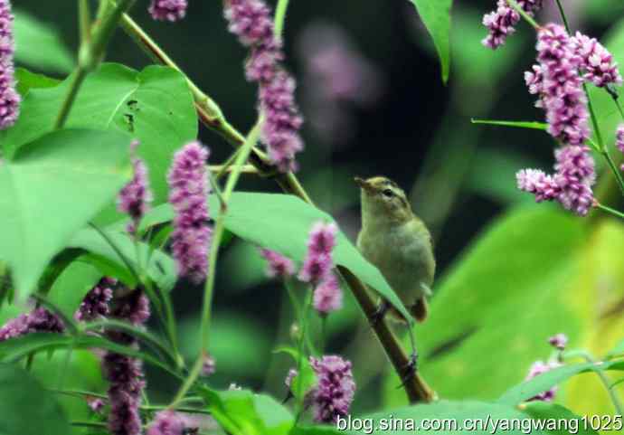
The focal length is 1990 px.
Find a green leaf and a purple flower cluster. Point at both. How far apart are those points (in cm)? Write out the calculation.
Green leaf: at (288, 231), depth: about 100.6 cm
Purple flower cluster: at (190, 211), depth: about 96.0 cm
Offset in the image plane: about 4.8 cm
Depth offset = 100.6 - 96.0 = 4.6 cm
Total distance = sqrt(offset in the image plane^2 + depth offset^2) = sqrt(4.8^2 + 4.6^2) = 6.6 cm
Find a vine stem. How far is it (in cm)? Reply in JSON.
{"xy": [294, 188], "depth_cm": 116.4}
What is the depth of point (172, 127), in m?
1.105
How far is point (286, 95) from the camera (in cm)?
95.5
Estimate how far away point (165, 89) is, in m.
1.132
